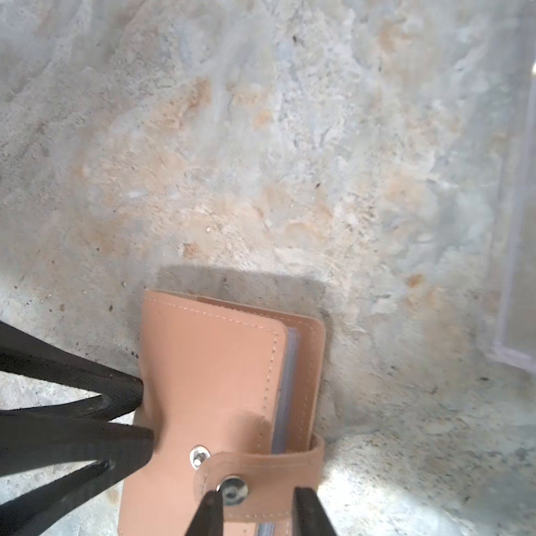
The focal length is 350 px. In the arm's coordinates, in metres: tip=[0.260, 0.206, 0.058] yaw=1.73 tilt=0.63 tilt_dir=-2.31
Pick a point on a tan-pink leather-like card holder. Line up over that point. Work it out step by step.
Tan-pink leather-like card holder: at (211, 344)
Spot straight below the gripper: (293, 468)
Error right in the image ≈ -0.036 m
Error up in the image ≈ 0.037 m
Image right, in the arm's axes = (cos(yaw), sin(yaw)) = (cos(1.73), sin(1.73)) = (-0.159, 0.987)
Image up, in the arm's axes = (-sin(yaw), cos(yaw)) = (-0.987, -0.159)
Move = error right · image right + error up · image up = -0.036 · (-0.159, 0.987) + 0.037 · (-0.987, -0.159) = (-0.031, -0.041) m
Target = tip + move = (0.260, 0.206) + (-0.031, -0.041) = (0.229, 0.165) m
Distance to move = √((-0.031)² + (-0.041)²) = 0.051 m
Lined up before moving (within 0.02 m)? 0.051 ≥ 0.02, so no
